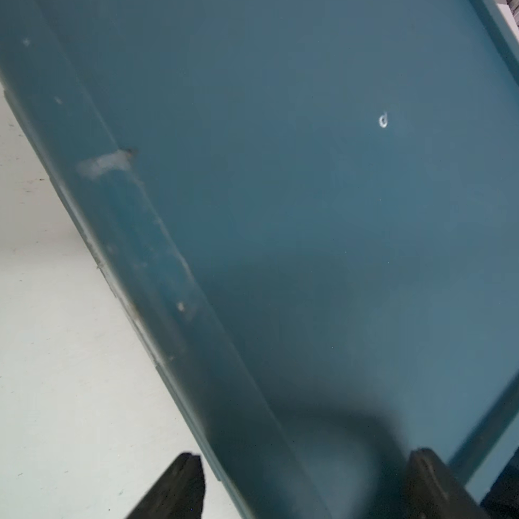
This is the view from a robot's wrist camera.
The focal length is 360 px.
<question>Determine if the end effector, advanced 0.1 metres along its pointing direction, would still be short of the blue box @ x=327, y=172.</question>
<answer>No</answer>
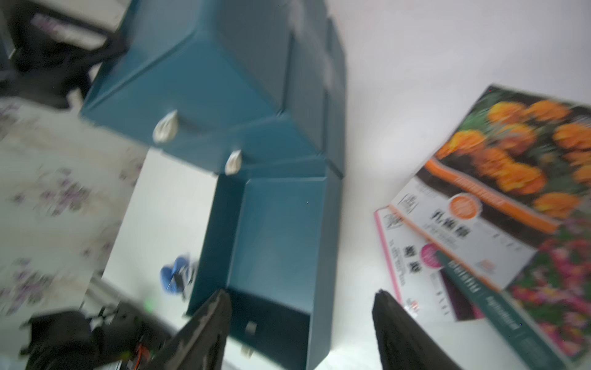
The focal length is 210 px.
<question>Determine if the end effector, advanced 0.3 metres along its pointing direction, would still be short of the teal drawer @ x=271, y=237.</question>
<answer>No</answer>
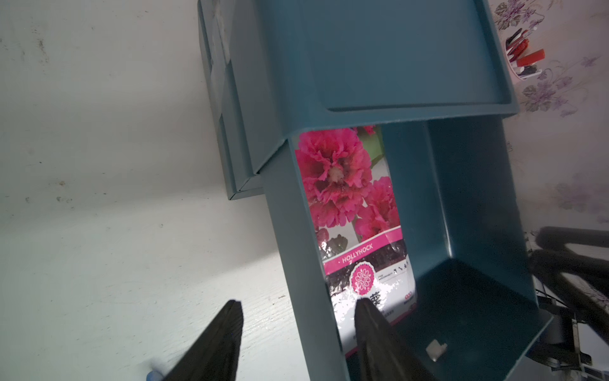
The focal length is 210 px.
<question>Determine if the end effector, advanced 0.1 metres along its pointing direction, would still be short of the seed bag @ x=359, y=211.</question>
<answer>No</answer>
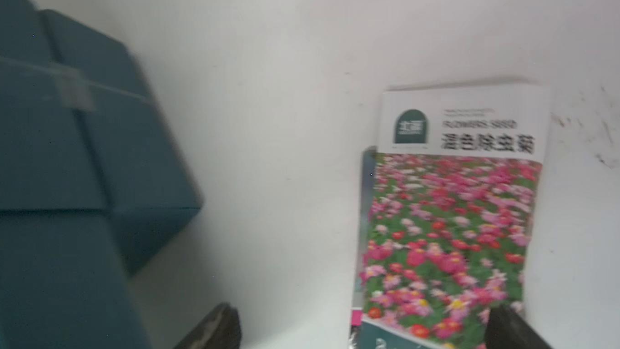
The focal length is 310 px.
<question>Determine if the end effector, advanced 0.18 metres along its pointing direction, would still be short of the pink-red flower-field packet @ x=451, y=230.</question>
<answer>No</answer>
